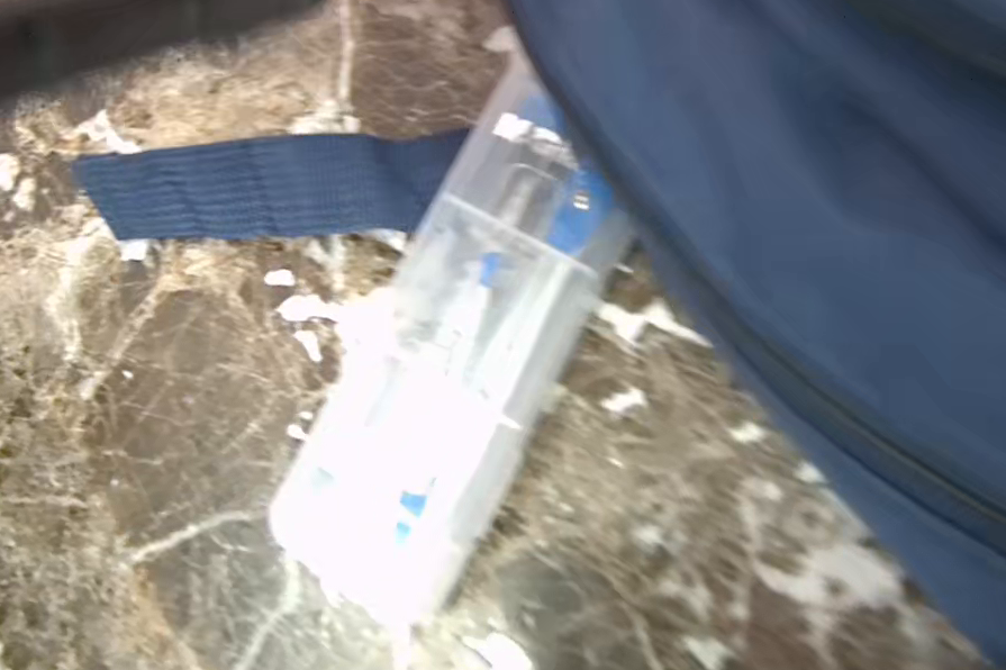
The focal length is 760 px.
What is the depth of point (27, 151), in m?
0.243
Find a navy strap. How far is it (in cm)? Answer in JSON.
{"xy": [281, 184], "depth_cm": 20.1}
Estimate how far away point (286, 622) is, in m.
0.177
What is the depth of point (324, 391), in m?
0.191
